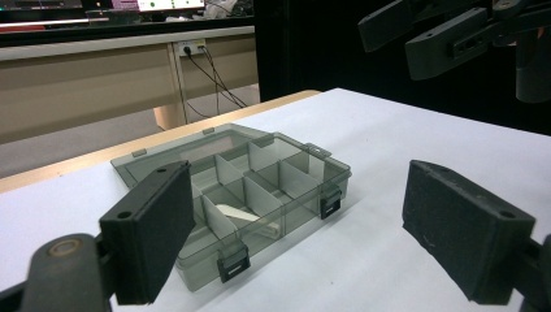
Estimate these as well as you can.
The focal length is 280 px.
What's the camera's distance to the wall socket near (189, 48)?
Around 1.560 metres.
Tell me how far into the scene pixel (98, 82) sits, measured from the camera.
1.378 metres.
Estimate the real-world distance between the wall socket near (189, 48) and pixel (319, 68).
Just about 0.768 metres.
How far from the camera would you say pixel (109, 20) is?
Close to 1.874 metres.
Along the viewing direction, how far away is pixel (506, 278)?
It's 0.060 metres away.
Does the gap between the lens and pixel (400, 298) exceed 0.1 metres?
yes
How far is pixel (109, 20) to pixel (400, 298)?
Close to 2.291 metres.
